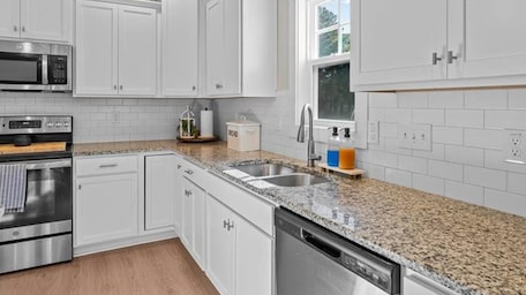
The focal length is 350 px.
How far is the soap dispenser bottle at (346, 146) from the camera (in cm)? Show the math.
Edge pixels: (347, 127), (347, 170)
Real size ≈ 24.4 cm
Apparent size = 170 - 127 = 43 px
Distance from the camera = focal length × real size / apparent size = 350 × 24.4 / 43 = 198.6 cm
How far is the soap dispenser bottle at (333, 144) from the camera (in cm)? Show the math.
Edge pixels: (334, 126), (332, 167)
Real size ≈ 24.7 cm
Apparent size = √((334 - 332)² + (167 - 126)²) = 41 px
Distance from the camera = focal length × real size / apparent size = 350 × 24.7 / 41 = 210.9 cm
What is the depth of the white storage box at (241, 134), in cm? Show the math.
Edge pixels: (226, 136), (260, 136)
Real size ≈ 28.9 cm
Apparent size = 260 - 226 = 34 px
Distance from the camera = focal length × real size / apparent size = 350 × 28.9 / 34 = 297.5 cm
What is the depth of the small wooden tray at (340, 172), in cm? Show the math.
Edge pixels: (317, 168), (363, 174)
Real size ≈ 25.7 cm
Apparent size = √((363 - 317)² + (174 - 168)²) = 46 px
Distance from the camera = focal length × real size / apparent size = 350 × 25.7 / 46 = 195.5 cm
